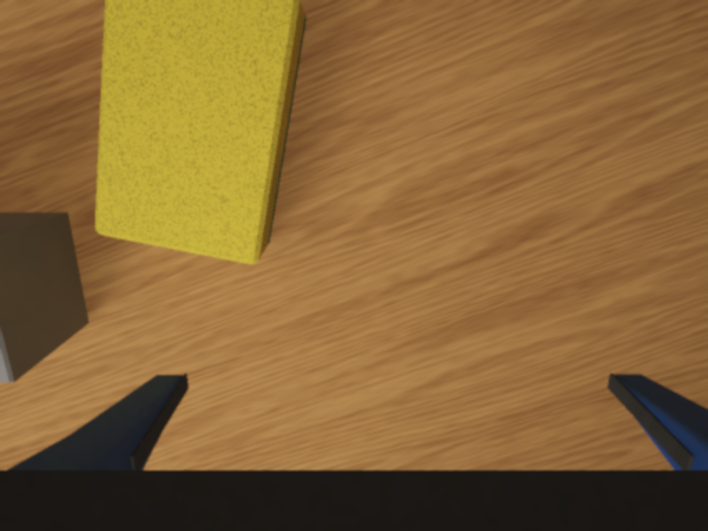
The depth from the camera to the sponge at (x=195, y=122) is 7.1 inches.
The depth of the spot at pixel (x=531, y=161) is 8.6 inches.
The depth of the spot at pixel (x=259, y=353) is 9.8 inches.
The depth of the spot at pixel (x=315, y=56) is 8.0 inches.
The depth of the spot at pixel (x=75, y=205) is 8.7 inches.
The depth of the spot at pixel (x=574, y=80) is 8.2 inches.
